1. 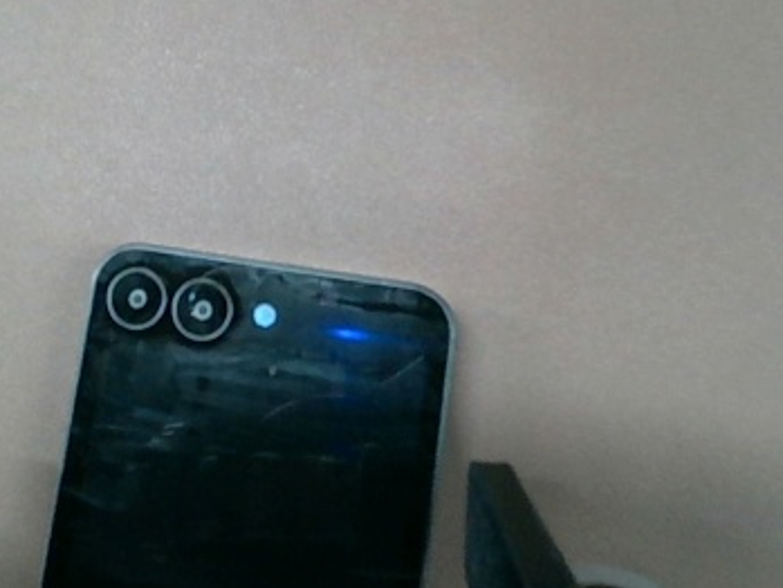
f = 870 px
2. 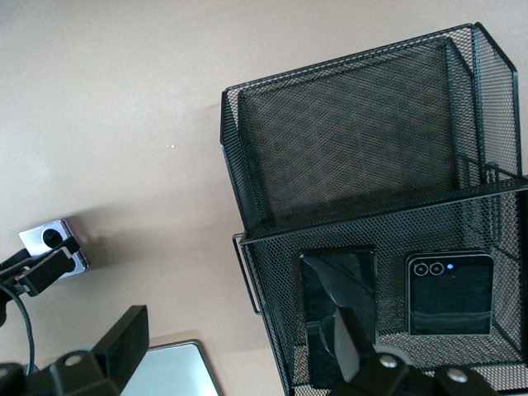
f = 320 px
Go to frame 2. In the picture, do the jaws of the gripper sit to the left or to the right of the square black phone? left
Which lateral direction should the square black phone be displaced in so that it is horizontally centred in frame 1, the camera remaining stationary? right
